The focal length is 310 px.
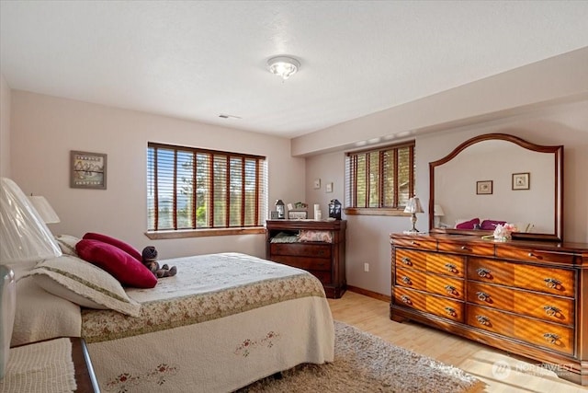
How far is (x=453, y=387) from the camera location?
6.72 ft

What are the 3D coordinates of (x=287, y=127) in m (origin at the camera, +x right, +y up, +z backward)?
(-0.10, 0.98, -4.38)

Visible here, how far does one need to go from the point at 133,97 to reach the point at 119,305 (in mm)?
2355

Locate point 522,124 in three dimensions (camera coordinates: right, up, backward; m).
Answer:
(2.10, 0.66, -2.82)

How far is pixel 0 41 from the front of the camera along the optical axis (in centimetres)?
208

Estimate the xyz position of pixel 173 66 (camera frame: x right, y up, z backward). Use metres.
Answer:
(-0.97, 1.04, -2.45)

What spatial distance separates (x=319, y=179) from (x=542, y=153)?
116 inches

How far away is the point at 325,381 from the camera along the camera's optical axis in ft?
6.97

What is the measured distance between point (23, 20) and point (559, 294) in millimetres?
3979

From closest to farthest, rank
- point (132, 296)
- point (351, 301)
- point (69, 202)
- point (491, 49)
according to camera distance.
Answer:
point (132, 296) → point (491, 49) → point (69, 202) → point (351, 301)

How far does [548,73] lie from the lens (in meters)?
2.36

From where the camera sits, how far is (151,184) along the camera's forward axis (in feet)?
12.6

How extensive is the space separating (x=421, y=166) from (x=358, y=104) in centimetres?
104

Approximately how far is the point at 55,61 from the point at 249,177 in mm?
2752

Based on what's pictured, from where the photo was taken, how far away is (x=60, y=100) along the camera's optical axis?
319 cm

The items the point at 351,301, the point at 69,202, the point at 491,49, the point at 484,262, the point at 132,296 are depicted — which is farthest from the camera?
the point at 351,301

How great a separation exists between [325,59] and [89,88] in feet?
7.49

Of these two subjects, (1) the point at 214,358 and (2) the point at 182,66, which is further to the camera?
(2) the point at 182,66

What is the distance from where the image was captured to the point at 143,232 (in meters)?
3.68

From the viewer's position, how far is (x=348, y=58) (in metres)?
2.31

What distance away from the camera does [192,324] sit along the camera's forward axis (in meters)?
1.76

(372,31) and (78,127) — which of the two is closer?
(372,31)
